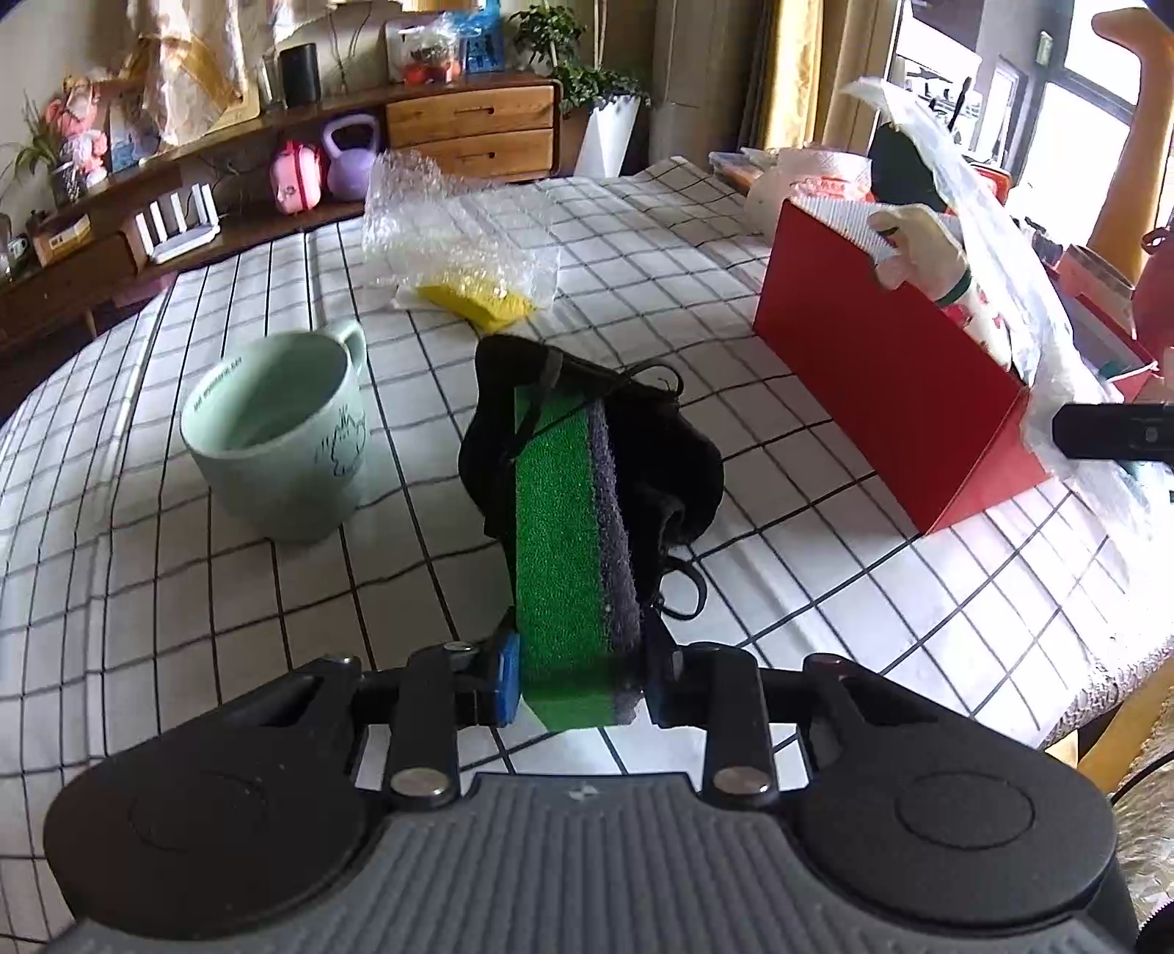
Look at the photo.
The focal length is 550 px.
Q1. Would the mug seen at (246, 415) be in the half of this photo touching the neighbouring image if the neighbour went on the right?
A1. no

Q2. To move the mug away from the middle of the image, do I slide it left or right?
A2. left

Q3. If you set aside whichever of the mug and the green sponge is farther from the camera, is the mug what remains?
A3. no

Q4. Would a gripper entering from the right border of the photo reach the red box seen at (923, 402) sooner than one entering from the left border?
A4. yes

